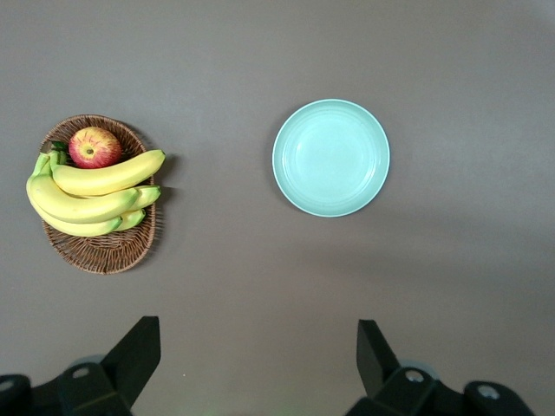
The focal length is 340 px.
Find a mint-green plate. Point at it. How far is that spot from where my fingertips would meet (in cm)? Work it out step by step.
Where the fingertips would meet: pixel (259, 338), depth ≈ 16.4 cm
Mint-green plate: pixel (330, 158), depth ≈ 59.1 cm
Forward = object depth − fingertip depth = 59.1 − 16.4 = 42.7 cm
Right of the fingertips ≈ 9.9 cm
Down from the fingertips ≈ -15.6 cm
Distance = √(forward² + right² + down²) = √(42.7² + 9.9² + (-15.6)²) = 46.5 cm
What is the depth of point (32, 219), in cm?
62.4
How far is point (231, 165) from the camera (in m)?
0.601
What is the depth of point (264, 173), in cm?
60.2
